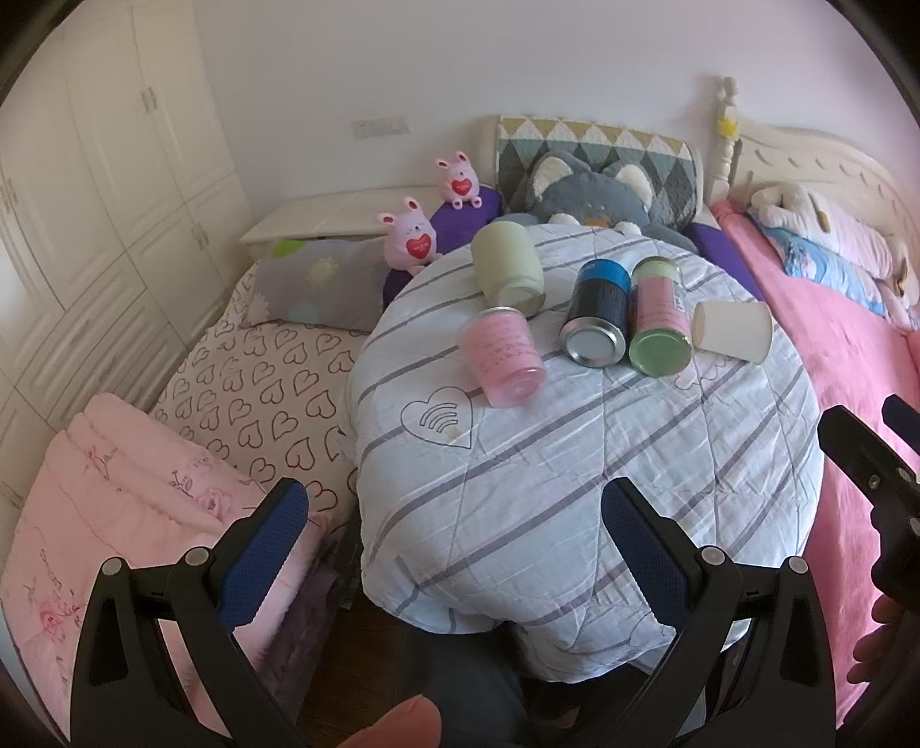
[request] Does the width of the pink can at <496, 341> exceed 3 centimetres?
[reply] yes
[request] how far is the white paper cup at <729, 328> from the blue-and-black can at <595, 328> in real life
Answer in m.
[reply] 0.165 metres
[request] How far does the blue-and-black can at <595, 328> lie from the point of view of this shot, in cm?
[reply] 29.5 centimetres
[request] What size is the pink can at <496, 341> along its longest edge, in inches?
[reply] 3.3 inches
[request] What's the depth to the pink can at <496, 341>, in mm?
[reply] 292 millimetres
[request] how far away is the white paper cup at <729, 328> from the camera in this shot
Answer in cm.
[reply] 28.7 centimetres
